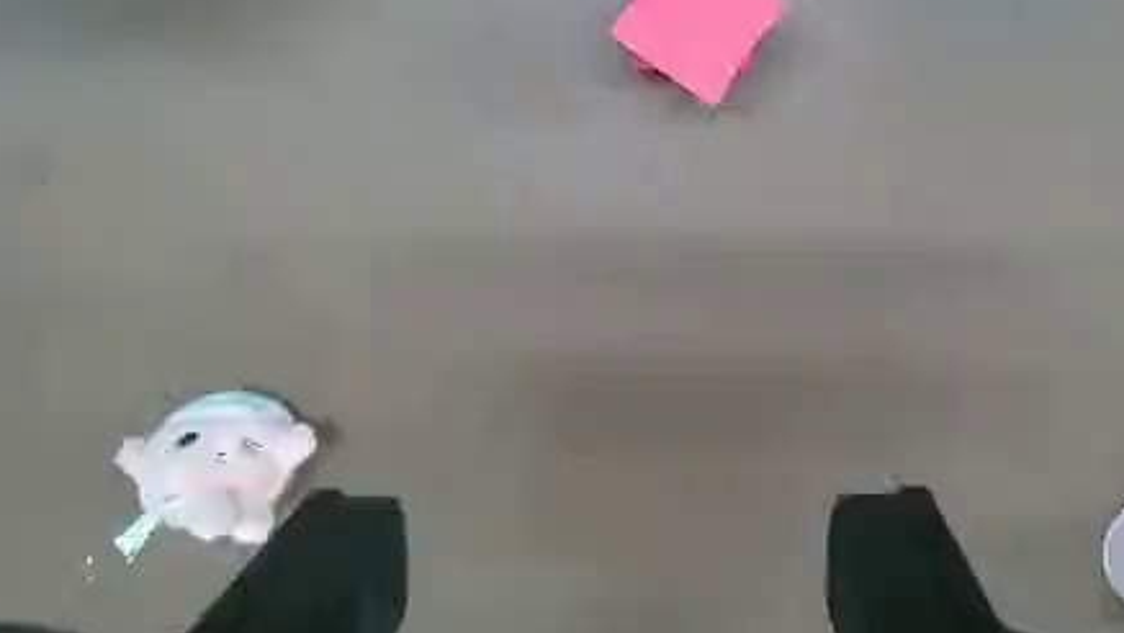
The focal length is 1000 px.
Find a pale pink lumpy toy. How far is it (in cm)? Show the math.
Position in the image: (217, 461)
Opposite edges: (129, 480), (308, 459)
Span in pixels = sqrt((308 - 129)^2 + (480 - 459)^2) = 180 px
Actual span: about 9.9 cm
Depth = focal length * actual span / span in pixels = 1000 * 9.9 / 180 = 55.0 cm
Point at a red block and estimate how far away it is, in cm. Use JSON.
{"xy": [698, 19], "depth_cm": 46.2}
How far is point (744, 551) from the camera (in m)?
0.62
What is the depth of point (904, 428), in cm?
61.7
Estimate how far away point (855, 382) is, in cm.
61.3
